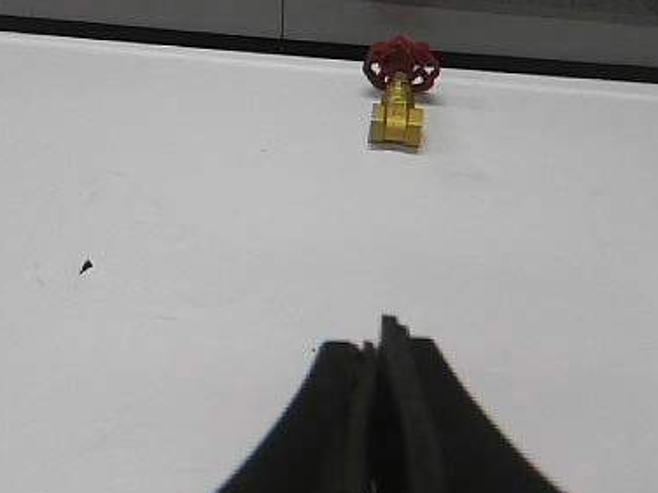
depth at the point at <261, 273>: 467 millimeters
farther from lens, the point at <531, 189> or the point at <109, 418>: the point at <531, 189>
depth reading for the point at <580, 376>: 424 millimeters
